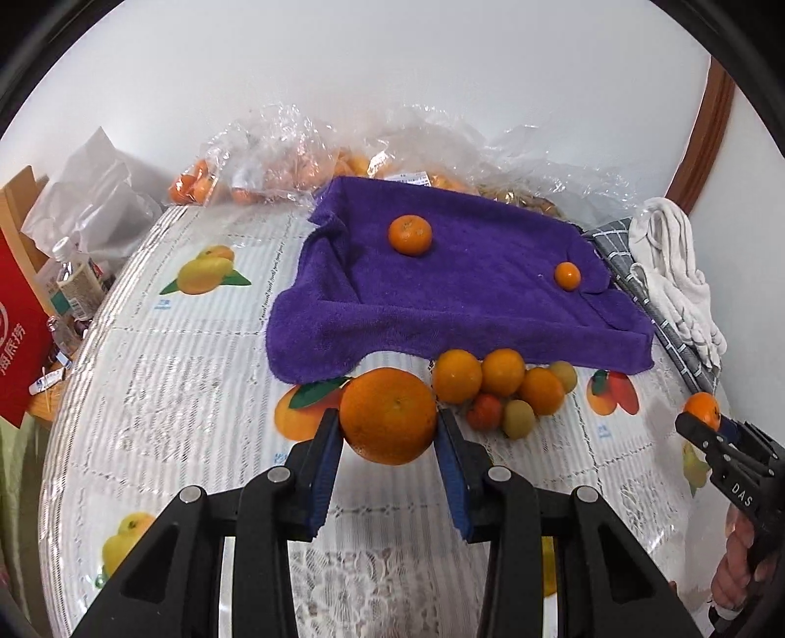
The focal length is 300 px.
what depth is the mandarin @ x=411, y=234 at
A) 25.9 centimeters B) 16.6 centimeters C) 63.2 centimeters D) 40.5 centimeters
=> A
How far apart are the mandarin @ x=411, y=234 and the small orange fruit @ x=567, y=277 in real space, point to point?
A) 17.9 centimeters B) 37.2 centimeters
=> A
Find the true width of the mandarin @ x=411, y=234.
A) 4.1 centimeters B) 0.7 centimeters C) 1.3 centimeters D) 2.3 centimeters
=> A
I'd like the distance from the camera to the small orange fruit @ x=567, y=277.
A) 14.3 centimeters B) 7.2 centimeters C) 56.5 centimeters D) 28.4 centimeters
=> D
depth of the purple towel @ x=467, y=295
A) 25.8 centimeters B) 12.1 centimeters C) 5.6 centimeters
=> A
